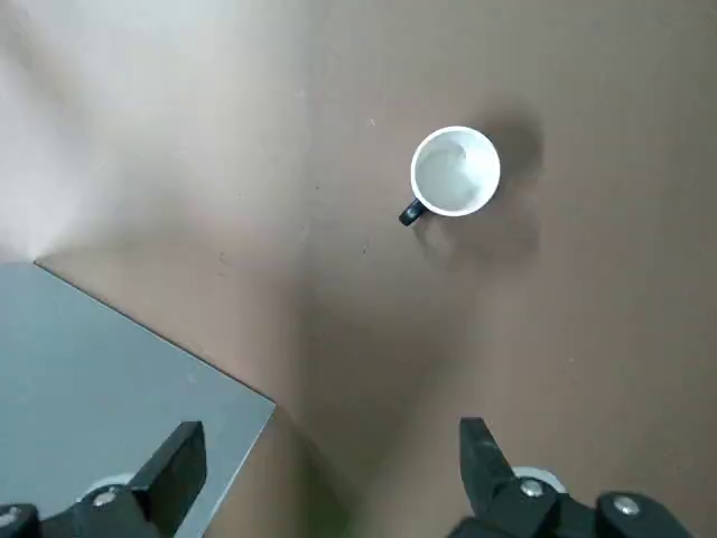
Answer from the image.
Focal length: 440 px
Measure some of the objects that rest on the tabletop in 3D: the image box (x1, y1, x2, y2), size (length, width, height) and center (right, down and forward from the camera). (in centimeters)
- white mug: [399, 127, 501, 226]; [11.3, 9.6, 7.4]; [10.8, -10.2, 51.3] cm

